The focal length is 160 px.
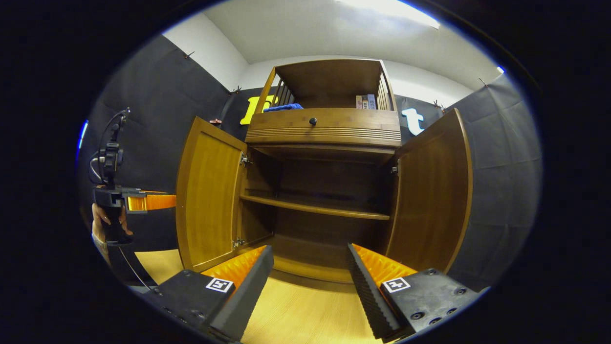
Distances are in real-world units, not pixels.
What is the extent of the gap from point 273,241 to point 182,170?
0.629 metres

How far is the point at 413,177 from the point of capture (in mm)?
296

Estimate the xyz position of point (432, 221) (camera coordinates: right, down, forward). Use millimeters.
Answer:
(221, 95, 191)

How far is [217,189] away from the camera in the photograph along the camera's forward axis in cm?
43.0

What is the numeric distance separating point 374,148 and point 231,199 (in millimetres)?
513

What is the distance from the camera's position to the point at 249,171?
0.603 metres

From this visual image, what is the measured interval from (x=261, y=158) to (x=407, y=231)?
631 mm

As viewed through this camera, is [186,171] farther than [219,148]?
No

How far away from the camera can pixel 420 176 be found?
0.876 feet

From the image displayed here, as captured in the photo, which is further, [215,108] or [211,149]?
[215,108]

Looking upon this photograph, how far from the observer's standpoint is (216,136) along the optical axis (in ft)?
1.316

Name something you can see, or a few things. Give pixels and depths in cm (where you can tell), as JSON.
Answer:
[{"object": "blue cloth", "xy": [284, 107], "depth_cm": 61.4}, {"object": "floor", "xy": [299, 319]}, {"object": "brown wooden shoe cabinet", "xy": [322, 133], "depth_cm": 49.4}]

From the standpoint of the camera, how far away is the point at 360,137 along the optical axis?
453 mm

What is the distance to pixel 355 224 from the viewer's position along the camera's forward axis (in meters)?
0.751

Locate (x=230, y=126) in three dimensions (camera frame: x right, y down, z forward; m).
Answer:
(-0.615, -0.421, 1.131)

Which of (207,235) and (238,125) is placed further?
(238,125)

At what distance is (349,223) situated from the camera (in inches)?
29.94

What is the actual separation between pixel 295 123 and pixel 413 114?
973mm
